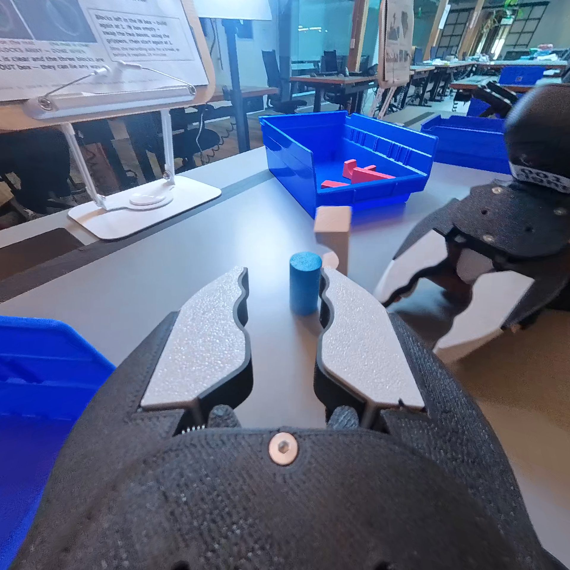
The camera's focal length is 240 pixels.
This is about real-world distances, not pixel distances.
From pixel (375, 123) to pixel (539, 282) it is 44.5 centimeters.
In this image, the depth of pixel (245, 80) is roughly 486.2 centimeters.
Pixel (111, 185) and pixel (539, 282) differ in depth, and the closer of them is pixel (539, 282).
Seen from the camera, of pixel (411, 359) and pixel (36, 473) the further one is pixel (36, 473).
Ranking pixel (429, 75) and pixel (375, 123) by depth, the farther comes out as pixel (429, 75).
